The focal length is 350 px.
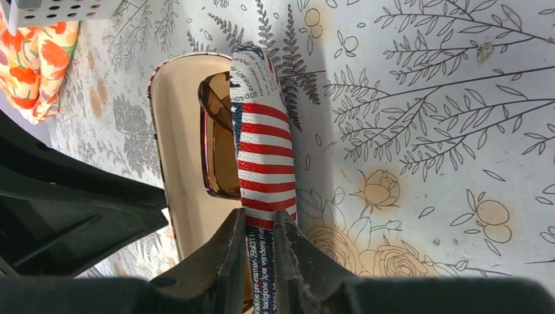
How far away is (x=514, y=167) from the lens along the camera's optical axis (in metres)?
0.119

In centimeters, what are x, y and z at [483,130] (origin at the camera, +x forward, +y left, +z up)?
(12.3, -7.0, 0.9)

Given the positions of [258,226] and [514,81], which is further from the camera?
[258,226]

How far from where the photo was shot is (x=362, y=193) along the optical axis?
0.166m

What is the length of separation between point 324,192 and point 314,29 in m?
0.080

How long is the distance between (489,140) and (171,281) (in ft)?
0.368

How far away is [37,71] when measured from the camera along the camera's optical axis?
494mm

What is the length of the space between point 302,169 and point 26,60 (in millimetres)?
474

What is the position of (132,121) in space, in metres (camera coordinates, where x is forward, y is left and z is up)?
(0.351, 0.149, 0.036)

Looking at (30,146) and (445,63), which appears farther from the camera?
(30,146)

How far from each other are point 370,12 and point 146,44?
0.208 metres

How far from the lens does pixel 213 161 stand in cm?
16.6

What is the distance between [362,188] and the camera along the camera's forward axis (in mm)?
166

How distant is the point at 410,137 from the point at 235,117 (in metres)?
0.071

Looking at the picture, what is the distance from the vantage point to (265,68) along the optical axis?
5.72 inches

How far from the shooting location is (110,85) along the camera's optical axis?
37.1 cm

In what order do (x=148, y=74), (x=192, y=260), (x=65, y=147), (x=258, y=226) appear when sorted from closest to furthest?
(x=192, y=260) < (x=258, y=226) < (x=148, y=74) < (x=65, y=147)

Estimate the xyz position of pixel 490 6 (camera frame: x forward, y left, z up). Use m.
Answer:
(0.113, -0.066, 0.047)

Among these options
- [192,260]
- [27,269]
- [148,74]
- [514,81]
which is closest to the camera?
[192,260]

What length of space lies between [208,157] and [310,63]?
0.217ft

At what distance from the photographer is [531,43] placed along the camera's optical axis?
10.8 centimetres

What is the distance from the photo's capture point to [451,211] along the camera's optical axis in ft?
0.452

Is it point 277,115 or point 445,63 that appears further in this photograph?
point 277,115
